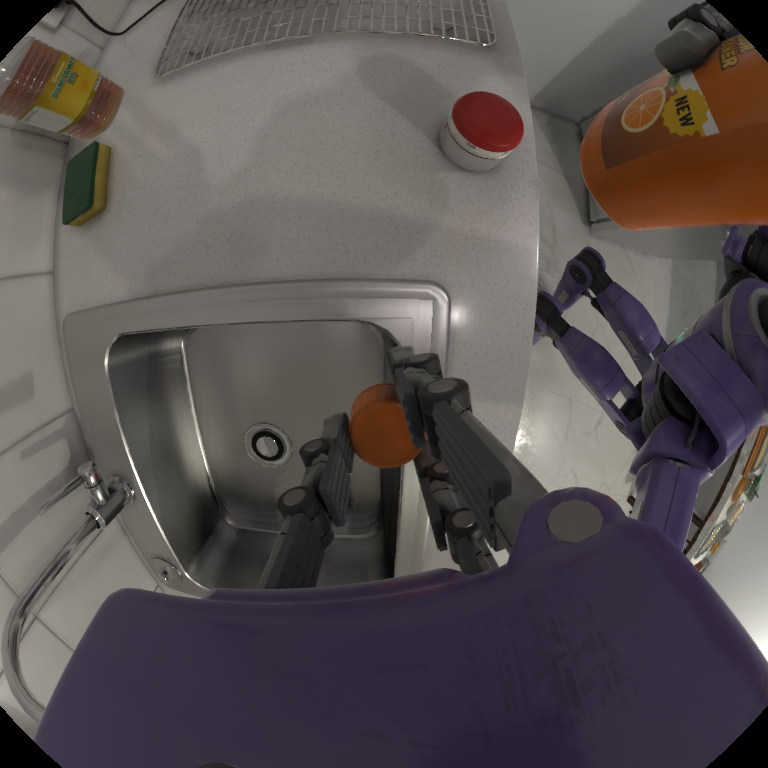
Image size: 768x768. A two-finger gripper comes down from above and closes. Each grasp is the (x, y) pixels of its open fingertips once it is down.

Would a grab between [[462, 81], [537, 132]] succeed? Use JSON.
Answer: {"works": false, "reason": "slips"}

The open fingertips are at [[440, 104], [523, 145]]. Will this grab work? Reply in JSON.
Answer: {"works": true}

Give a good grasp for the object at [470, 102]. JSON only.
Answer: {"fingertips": [[438, 107], [518, 160]]}

